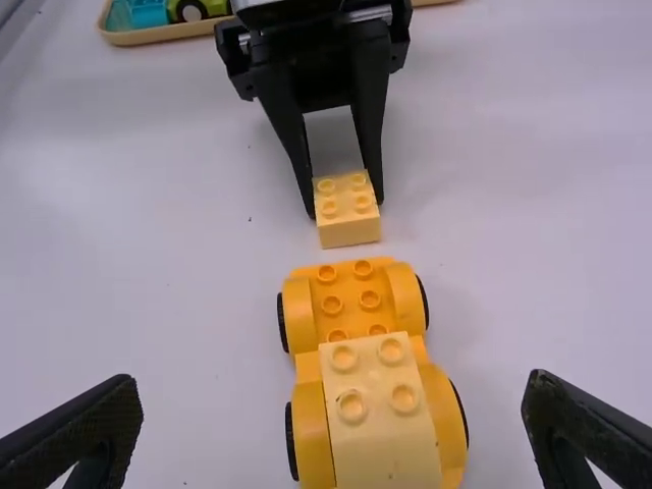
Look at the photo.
The pale yellow studded block at (347, 213) measures 31 mm across.
